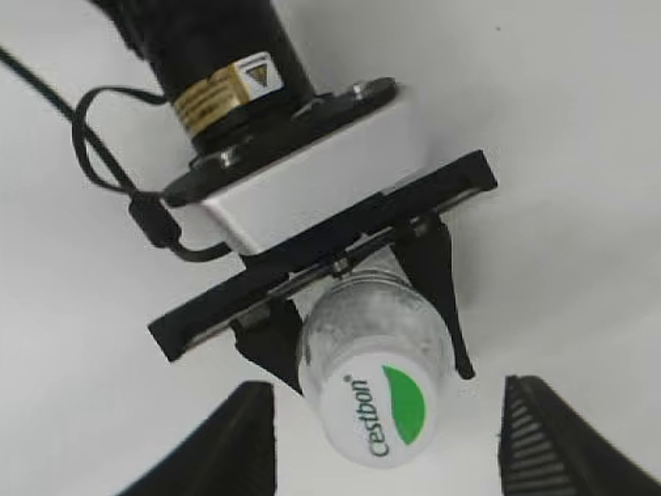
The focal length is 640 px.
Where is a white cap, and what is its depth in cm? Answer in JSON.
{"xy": [378, 398], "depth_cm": 15.2}
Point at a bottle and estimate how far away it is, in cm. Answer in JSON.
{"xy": [376, 347], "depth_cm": 15.6}
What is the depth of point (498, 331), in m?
0.331
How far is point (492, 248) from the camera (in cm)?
33.1
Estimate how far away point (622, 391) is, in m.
0.327
